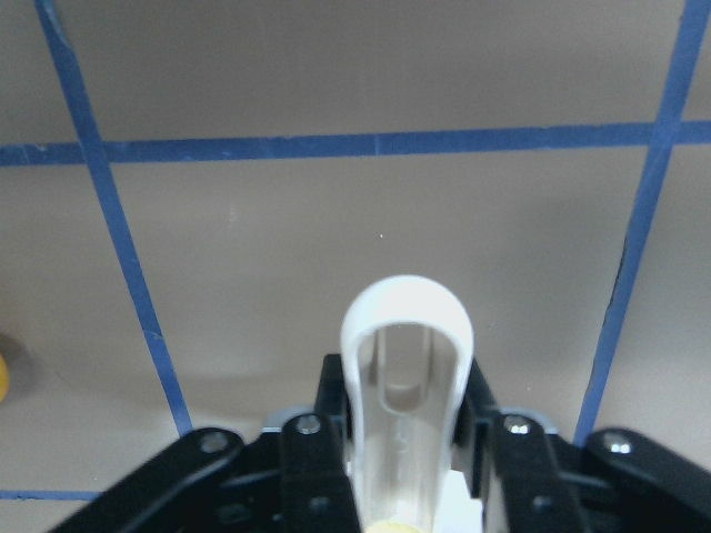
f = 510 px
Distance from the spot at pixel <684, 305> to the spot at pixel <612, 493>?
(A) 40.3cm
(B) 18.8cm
B
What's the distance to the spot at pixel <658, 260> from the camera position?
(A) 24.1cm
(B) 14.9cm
A
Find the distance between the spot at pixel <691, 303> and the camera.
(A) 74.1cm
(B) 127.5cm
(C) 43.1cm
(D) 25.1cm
D
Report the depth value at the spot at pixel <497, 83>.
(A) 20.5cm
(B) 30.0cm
A
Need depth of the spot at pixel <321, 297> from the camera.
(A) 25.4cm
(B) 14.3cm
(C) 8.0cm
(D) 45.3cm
A
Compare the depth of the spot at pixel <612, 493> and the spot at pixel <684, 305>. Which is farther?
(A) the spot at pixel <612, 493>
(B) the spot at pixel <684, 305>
B
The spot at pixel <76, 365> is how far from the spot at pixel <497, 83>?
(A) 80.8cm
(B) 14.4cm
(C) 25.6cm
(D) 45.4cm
C
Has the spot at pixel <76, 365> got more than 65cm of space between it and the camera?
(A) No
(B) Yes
A
